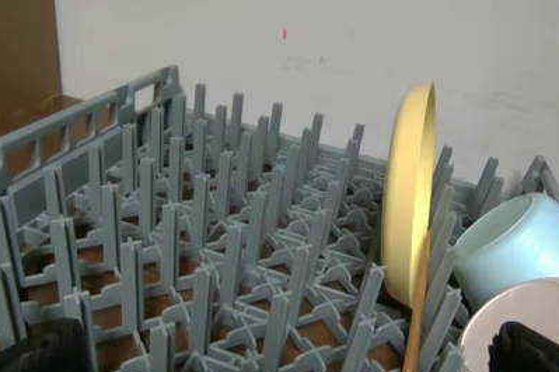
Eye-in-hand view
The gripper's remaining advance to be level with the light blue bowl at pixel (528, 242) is 21.5 cm.
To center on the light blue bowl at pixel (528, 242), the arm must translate right.
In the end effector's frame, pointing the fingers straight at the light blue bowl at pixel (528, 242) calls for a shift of 17.8 cm to the right and 11.5 cm down.
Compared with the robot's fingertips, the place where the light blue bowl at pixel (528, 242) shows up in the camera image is higher.
